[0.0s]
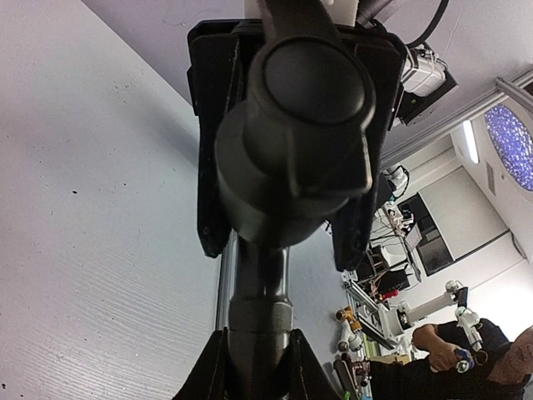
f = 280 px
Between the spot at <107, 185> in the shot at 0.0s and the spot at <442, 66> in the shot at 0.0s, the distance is 49.8 cm.
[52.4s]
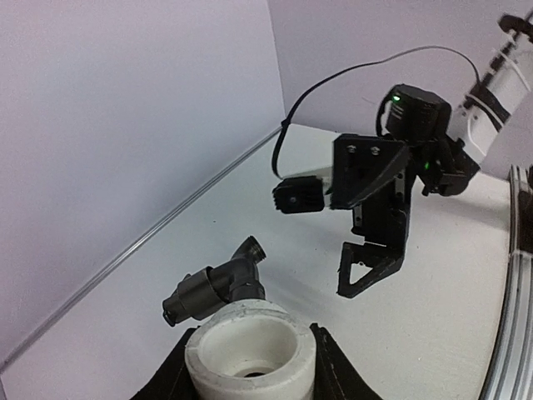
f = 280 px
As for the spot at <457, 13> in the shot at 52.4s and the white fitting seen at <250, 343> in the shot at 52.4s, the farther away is the spot at <457, 13> in the shot at 52.4s.
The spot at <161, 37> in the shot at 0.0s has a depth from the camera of 53.5 cm.
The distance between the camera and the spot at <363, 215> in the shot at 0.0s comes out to 9.2 cm.
